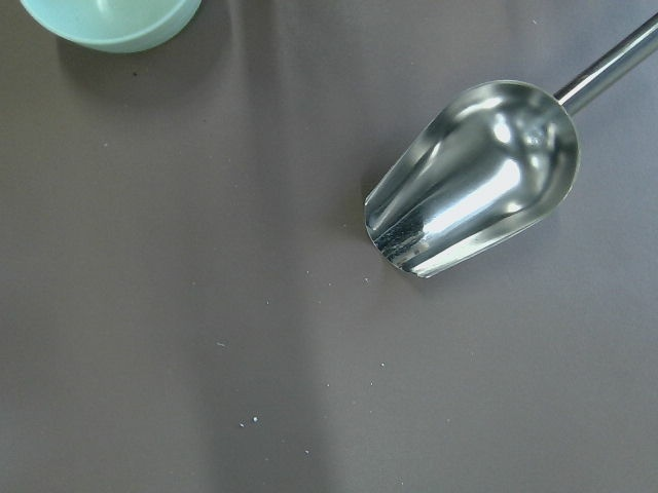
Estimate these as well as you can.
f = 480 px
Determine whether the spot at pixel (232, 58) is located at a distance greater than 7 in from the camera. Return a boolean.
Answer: true
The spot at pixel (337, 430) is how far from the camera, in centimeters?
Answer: Close to 34.8 cm.
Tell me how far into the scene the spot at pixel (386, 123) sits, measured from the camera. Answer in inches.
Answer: Looks like 13.8 in.
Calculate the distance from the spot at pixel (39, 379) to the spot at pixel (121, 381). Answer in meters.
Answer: Around 0.064 m.
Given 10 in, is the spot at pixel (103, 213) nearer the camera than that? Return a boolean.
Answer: false
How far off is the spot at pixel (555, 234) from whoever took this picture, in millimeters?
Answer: It's 343 mm away.
